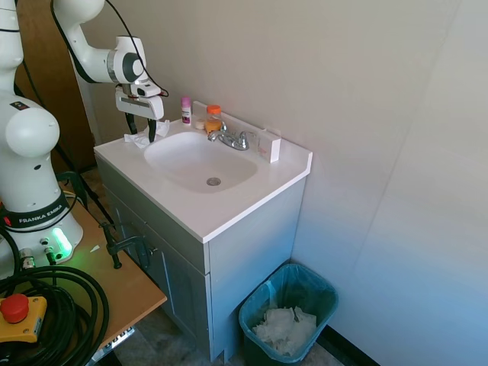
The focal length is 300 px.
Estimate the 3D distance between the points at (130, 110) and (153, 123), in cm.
9.7
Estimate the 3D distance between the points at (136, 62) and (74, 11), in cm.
22.5
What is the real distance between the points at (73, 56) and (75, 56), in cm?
0.9
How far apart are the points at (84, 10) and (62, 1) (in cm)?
4.3
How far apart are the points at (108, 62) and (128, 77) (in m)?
0.063
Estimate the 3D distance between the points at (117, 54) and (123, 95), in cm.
20.6
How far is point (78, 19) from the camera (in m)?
0.710
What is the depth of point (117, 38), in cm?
91.1
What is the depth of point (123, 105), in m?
1.066
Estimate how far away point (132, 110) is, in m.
1.054
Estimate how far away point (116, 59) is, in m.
0.855
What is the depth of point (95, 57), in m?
0.860
